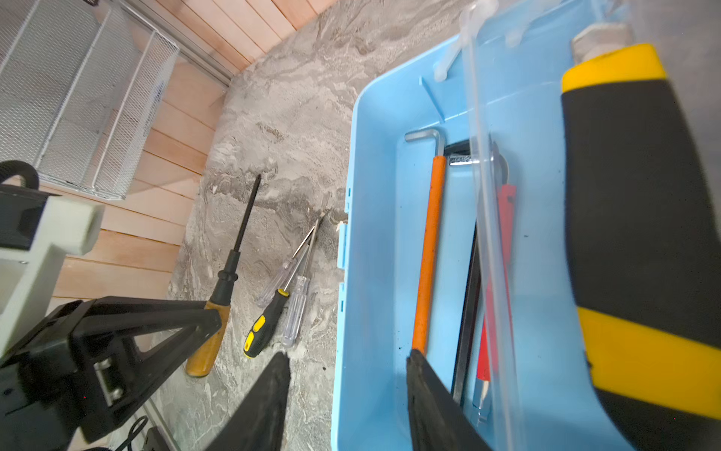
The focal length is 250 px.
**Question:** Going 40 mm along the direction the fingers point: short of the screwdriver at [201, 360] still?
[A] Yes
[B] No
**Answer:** A

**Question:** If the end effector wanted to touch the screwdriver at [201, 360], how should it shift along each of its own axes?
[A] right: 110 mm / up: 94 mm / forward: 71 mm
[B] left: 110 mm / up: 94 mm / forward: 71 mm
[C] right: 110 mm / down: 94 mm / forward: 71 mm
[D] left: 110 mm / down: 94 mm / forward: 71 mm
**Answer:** D

